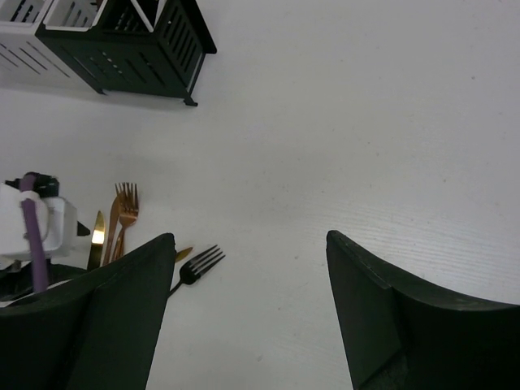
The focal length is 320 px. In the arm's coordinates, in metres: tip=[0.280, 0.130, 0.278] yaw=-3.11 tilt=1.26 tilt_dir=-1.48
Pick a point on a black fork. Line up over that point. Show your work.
Black fork: at (197, 266)
Where the gripper would land: (299, 290)
Offset right in the image ≈ -0.125 m
Offset up in the image ≈ 0.032 m
Image right, in the arm's axes = (cos(yaw), sin(yaw)) = (cos(-3.11), sin(-3.11)) = (-1.000, -0.032)
Image up, in the arm's axes = (-sin(yaw), cos(yaw)) = (0.032, -1.000)
Move = offset right × image right + offset up × image up = -0.125 × (-1.000, -0.032) + 0.032 × (0.032, -1.000) = (0.126, -0.028) m
New position = tip + move = (0.280, 0.130) + (0.126, -0.028) = (0.406, 0.102) m
Length of the move = √(0.126² + (-0.028)²) = 0.129 m
Lined up to begin with (within 0.02 m)? 0.129 ≥ 0.02, so no
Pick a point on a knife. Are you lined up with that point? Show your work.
Knife: at (98, 236)
Where the gripper would land: (299, 290)
Offset right in the image ≈ -0.280 m
Offset up in the image ≈ 0.082 m
Image right, in the arm's axes = (cos(yaw), sin(yaw)) = (cos(-3.11), sin(-3.11)) = (-1.000, -0.032)
Image up, in the arm's axes = (-sin(yaw), cos(yaw)) = (0.032, -1.000)
Move = offset right × image right + offset up × image up = -0.280 × (-1.000, -0.032) + 0.082 × (0.032, -1.000) = (0.283, -0.073) m
New position = tip + move = (0.280, 0.130) + (0.283, -0.073) = (0.563, 0.057) m
Length of the move = √(0.283² + (-0.073)²) = 0.292 m
Lined up (within 0.02 m)? 0.292 ≥ 0.02, so no
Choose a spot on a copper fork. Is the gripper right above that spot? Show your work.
Copper fork: at (127, 190)
Where the gripper would land: (299, 290)
Offset right in the image ≈ -0.242 m
Offset up in the image ≈ 0.148 m
Image right, in the arm's axes = (cos(yaw), sin(yaw)) = (cos(-3.11), sin(-3.11)) = (-1.000, -0.032)
Image up, in the arm's axes = (-sin(yaw), cos(yaw)) = (0.032, -1.000)
Move = offset right × image right + offset up × image up = -0.242 × (-1.000, -0.032) + 0.148 × (0.032, -1.000) = (0.247, -0.140) m
New position = tip + move = (0.280, 0.130) + (0.247, -0.140) = (0.527, -0.010) m
Length of the move = √(0.247² + (-0.140)²) = 0.284 m
Lined up (within 0.02 m)? 0.284 ≥ 0.02, so no
